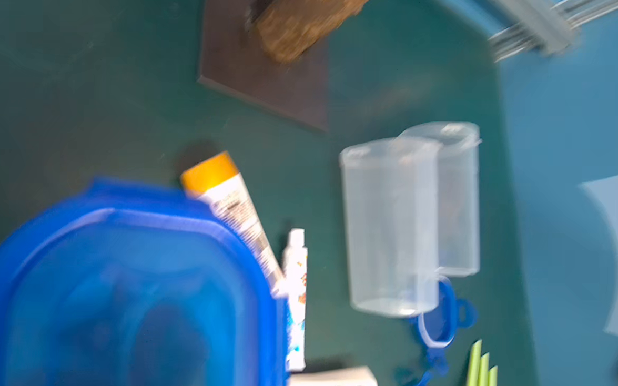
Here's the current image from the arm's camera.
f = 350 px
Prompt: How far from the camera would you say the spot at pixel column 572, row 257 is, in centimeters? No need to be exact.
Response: 63 cm.

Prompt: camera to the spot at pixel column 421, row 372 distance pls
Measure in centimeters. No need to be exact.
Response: 40 cm.

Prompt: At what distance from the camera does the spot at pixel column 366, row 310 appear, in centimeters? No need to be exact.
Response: 36 cm.

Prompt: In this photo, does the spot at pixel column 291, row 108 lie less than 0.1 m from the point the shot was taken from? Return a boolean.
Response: False

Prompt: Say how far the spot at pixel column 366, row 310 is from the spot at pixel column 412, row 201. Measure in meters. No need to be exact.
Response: 0.11 m.

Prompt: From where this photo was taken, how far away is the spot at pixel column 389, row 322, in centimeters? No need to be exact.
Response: 38 cm.

